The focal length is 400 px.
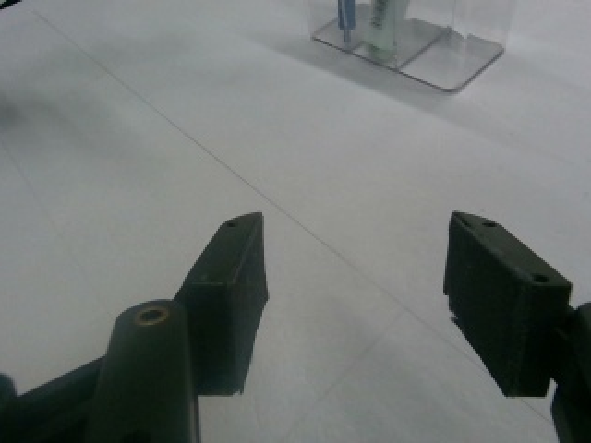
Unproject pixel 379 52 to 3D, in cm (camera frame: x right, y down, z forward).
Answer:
(5.4, -10.7, 25.1)

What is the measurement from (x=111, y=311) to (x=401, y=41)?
0.696 feet

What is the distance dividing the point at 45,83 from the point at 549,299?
1.287ft

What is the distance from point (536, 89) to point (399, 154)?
0.296 ft

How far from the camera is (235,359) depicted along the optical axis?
0.075 m

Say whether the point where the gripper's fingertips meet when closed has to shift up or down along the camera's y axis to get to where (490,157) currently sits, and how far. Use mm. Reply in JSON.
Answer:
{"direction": "up", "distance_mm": 38}

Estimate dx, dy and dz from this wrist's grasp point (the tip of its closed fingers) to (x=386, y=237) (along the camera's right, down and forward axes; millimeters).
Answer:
(26, 1, 70)

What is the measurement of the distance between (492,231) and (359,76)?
19.6 centimetres

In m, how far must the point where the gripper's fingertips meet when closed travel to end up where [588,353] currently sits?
0.062

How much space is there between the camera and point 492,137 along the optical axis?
204mm

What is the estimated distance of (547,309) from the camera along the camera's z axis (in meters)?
0.067

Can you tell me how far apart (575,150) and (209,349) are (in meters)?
0.199

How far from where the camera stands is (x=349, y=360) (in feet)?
0.502

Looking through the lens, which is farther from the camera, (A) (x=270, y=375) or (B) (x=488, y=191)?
(B) (x=488, y=191)

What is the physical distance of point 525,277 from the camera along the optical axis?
0.069m

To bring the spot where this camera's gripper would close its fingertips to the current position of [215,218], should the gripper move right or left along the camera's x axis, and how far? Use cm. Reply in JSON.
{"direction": "left", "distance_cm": 5.7}

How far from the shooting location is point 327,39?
0.933 feet

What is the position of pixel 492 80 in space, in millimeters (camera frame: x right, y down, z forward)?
(117, -84, 229)

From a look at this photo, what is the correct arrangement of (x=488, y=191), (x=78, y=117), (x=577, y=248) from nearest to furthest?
(x=577, y=248), (x=488, y=191), (x=78, y=117)

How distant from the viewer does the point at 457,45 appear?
0.206m

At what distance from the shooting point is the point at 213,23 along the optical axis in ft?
1.137

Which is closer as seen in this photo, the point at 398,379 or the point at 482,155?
the point at 398,379

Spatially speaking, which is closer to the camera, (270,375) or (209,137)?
(270,375)

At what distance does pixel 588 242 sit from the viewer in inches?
6.28

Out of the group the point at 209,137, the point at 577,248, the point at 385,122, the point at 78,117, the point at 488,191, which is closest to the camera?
the point at 577,248

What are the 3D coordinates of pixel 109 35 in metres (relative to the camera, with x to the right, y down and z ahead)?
(-0.167, -0.168, 0.372)

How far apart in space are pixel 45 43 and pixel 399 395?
434 millimetres
